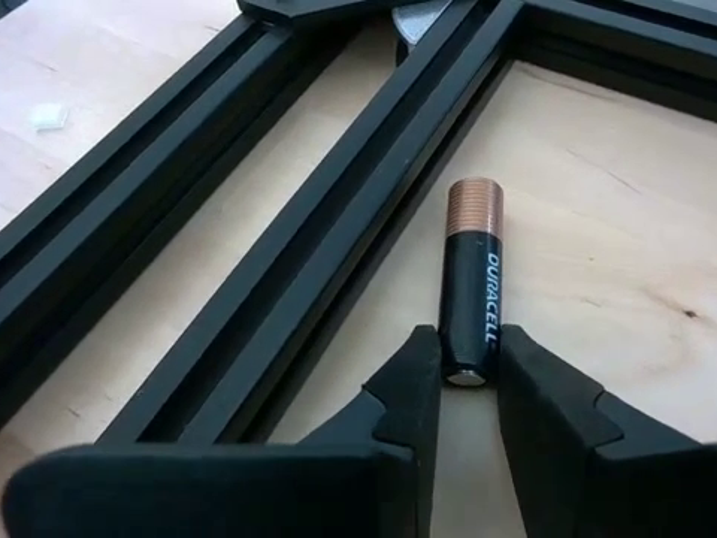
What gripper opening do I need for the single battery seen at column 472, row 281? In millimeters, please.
approx. 12 millimeters
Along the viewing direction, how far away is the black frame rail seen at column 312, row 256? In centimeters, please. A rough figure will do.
approx. 10 centimeters
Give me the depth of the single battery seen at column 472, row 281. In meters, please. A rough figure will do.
approx. 0.10 meters
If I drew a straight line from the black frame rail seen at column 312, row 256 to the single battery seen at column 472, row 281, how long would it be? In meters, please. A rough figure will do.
approx. 0.03 meters
